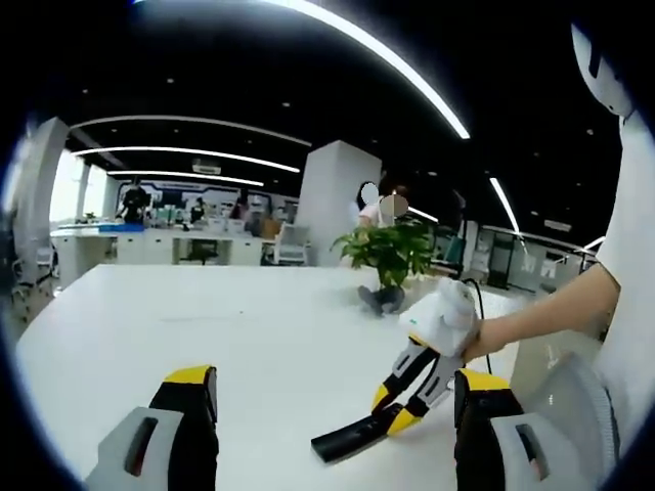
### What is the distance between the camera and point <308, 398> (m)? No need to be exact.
0.28

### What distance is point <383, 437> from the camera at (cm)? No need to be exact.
22

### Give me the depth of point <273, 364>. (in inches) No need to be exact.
14

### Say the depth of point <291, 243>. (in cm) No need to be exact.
272

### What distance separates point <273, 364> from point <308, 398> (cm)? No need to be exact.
10

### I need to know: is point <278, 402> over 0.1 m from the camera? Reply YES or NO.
YES.

